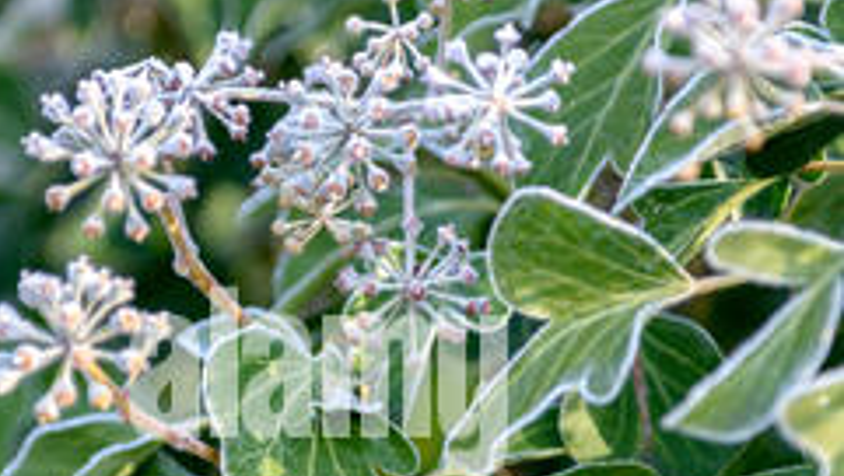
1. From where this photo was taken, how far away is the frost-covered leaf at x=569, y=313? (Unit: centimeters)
52.9 centimeters
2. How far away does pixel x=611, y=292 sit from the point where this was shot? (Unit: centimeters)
52.8 centimeters
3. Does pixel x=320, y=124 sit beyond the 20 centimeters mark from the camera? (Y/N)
Y
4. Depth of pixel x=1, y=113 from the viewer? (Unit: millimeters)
892 millimeters
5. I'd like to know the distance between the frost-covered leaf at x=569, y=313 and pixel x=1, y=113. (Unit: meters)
0.397 meters
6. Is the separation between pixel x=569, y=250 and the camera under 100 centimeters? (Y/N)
Y
